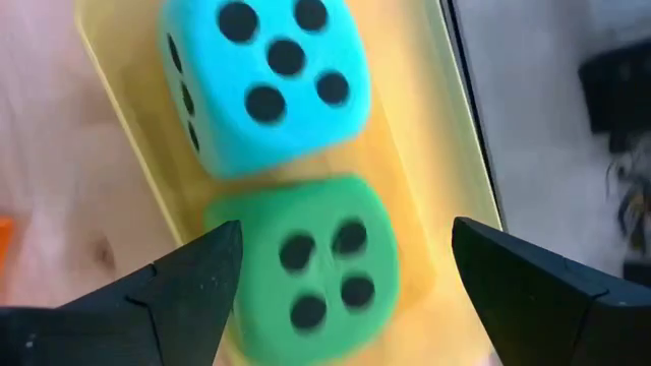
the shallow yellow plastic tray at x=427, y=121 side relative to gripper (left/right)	Right.
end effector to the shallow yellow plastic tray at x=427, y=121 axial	187 mm.
